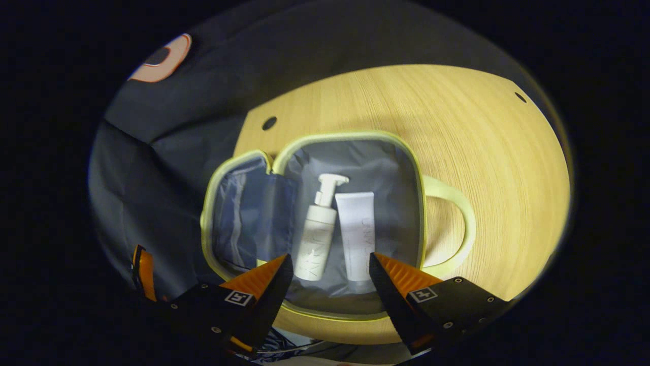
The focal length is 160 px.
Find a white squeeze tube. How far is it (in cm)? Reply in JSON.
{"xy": [355, 237], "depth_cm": 24.9}
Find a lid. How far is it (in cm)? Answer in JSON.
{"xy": [239, 213], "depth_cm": 32.1}
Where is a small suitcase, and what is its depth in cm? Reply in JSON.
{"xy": [350, 143], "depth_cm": 24.5}
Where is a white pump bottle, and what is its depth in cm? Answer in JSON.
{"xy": [317, 237], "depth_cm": 25.0}
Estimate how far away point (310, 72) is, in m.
0.343
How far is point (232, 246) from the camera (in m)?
0.308
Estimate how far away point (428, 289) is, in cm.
6.5
